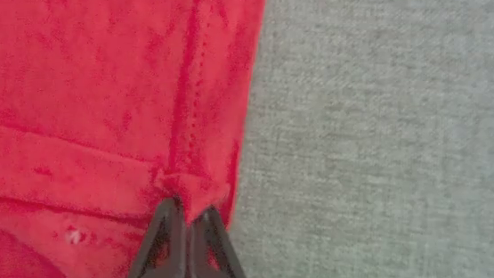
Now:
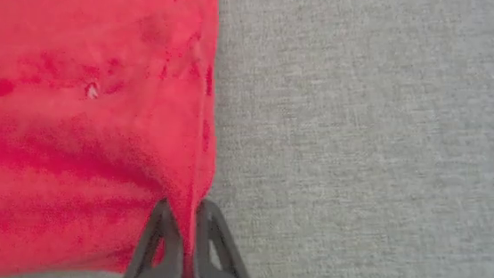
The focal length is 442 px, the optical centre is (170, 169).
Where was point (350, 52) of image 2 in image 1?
[444, 141]
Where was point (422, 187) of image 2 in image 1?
out of view
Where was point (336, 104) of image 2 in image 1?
[400, 234]
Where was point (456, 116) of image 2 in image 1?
out of view
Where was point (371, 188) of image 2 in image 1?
out of view
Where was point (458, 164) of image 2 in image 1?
out of view
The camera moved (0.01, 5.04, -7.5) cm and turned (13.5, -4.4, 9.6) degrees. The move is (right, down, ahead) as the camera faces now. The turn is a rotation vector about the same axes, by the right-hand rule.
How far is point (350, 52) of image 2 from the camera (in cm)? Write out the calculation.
Match in image 1: (444, 141)
Lens distortion: small
With the camera's turn undone = (444, 141) rotated by (-13.5, 4.4, -9.6) degrees = (493, 196)
Parallax in y = 196 - 52 = 144 px
Pixels from centre = 196 - 169 = 27 px
Depth = (focal length * move down - pixels from centre * move ahead) / parallax = (442 * 5.04 - 27 * (-7.5)) / 144 = (2227.68 - (-202.5)) / 144 = 2430.18 / 144 = 16.9 cm
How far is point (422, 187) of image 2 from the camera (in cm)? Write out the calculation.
Match in image 1: out of view, so can't triangulate
Depth by eye ~ 14.7 cm
